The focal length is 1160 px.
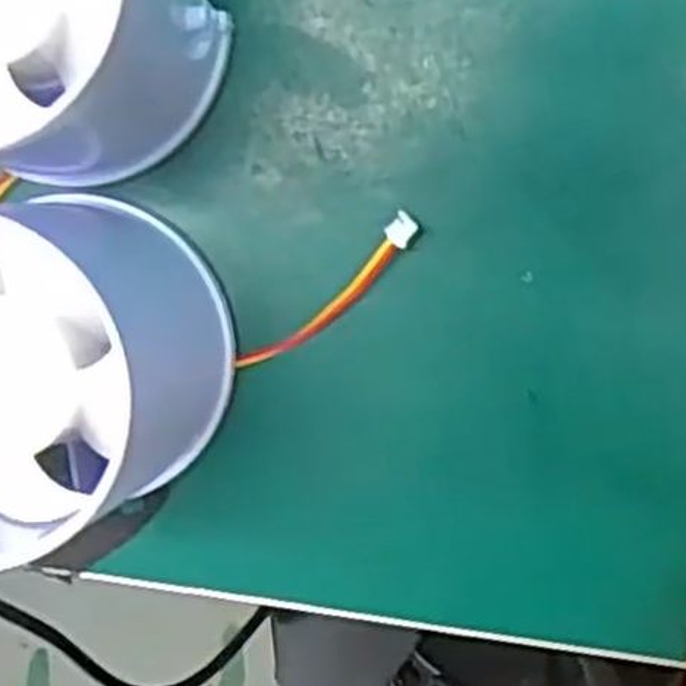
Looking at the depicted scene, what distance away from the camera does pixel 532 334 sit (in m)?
0.206

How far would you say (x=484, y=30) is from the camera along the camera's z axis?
20.0 cm

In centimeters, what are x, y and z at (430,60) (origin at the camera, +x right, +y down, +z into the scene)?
(1.5, -4.9, 20.2)

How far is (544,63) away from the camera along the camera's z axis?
199 millimetres

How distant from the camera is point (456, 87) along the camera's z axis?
201 mm

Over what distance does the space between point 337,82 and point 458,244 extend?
35 millimetres

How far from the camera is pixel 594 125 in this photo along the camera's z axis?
200 mm

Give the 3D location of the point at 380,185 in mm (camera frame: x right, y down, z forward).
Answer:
(7, -28, 205)

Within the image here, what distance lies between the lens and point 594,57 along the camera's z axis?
199 millimetres

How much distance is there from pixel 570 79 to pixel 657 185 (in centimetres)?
2.3

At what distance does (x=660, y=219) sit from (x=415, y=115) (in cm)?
4.6

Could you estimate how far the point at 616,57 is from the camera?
19.8cm

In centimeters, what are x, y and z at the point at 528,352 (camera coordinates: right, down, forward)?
(3.3, 0.2, 20.7)

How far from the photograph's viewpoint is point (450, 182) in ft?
0.669

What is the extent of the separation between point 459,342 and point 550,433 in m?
0.023

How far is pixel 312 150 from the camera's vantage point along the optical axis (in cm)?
20.5

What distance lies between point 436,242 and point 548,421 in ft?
0.125

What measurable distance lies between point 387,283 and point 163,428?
1.87 inches
